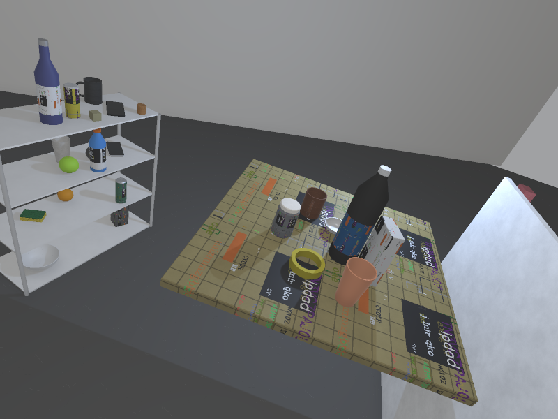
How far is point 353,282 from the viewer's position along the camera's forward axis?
0.81 meters

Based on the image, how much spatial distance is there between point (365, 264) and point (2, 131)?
1.31 meters

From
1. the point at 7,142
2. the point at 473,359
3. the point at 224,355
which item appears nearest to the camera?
the point at 473,359

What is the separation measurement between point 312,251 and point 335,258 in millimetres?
79

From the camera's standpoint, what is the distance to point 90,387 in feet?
4.18

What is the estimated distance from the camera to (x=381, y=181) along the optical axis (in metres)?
0.87

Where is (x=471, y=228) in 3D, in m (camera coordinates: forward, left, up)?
(1.322, -0.752, -0.075)

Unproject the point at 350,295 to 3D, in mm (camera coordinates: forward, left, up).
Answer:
(841, -177, -212)

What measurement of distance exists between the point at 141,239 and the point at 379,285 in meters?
1.46

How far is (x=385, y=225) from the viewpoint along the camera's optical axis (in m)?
0.90

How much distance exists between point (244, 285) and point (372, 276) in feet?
1.05

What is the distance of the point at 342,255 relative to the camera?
3.243 feet

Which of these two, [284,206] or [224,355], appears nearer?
[284,206]

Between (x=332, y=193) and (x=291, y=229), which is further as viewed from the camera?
(x=332, y=193)

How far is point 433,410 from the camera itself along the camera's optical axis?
1144mm

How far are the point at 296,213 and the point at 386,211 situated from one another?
52.4cm

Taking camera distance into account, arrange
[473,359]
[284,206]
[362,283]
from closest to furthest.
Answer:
[362,283], [284,206], [473,359]

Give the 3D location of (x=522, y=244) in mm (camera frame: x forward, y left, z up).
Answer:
(1011, -725, -105)

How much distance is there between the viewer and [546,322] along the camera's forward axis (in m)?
0.83

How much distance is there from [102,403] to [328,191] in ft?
3.79

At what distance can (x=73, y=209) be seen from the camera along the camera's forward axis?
1.66 metres

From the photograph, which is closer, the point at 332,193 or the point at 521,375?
the point at 521,375

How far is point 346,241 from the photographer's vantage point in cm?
96.4
